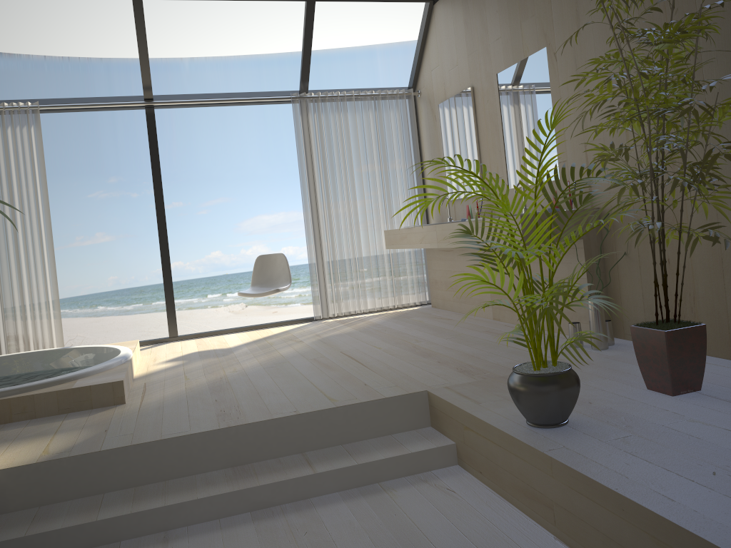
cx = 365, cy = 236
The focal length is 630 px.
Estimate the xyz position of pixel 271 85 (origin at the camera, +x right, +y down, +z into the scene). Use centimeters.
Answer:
(-237, -379, 1595)

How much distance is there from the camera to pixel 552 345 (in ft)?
7.60

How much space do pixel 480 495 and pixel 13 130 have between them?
4.60 metres

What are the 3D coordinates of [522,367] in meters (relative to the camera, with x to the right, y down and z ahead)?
(0.58, 0.49, 2.36)

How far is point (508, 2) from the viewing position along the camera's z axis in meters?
4.45

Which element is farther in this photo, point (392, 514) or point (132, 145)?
point (132, 145)

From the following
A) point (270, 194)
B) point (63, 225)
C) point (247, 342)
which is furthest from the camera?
point (270, 194)

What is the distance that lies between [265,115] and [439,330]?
12.3 meters

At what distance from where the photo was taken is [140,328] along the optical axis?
1502cm

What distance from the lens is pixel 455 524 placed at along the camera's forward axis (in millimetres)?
2170

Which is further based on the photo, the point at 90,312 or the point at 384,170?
the point at 90,312

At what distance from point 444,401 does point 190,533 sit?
1.15m

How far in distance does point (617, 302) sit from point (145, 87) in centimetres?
411

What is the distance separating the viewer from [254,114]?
1588 centimetres

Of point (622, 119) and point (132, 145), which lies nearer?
point (622, 119)

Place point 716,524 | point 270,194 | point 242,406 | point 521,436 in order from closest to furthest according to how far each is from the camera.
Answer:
point 716,524
point 521,436
point 242,406
point 270,194

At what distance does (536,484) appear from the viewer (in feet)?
6.89

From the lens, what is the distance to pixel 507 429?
2303mm

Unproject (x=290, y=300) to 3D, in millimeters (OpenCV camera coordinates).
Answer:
(-1901, 1614, 15947)

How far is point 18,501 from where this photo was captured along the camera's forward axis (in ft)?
8.06

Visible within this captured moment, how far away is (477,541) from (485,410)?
602mm

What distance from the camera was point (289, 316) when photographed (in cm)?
1595

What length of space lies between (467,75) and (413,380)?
2.88 m
